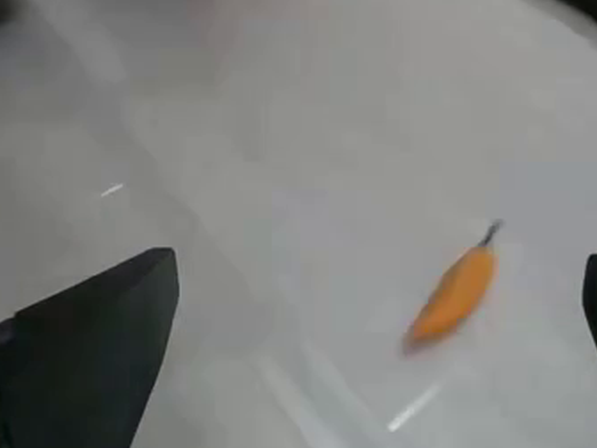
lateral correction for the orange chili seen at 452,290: Right
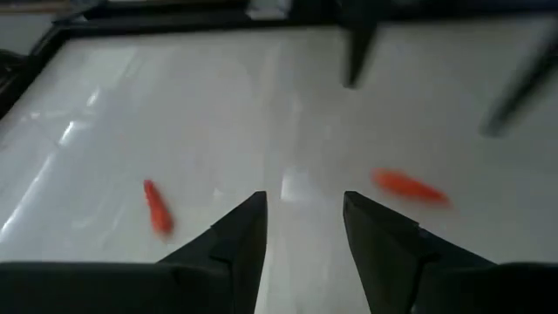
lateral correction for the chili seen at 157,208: Left
